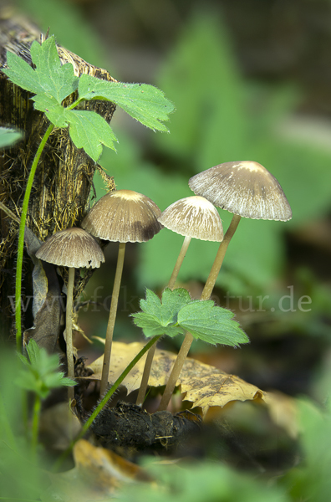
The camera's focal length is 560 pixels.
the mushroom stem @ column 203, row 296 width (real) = 0.003 meters
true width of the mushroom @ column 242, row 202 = 0.034 meters
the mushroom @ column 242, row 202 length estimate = 0.086 meters
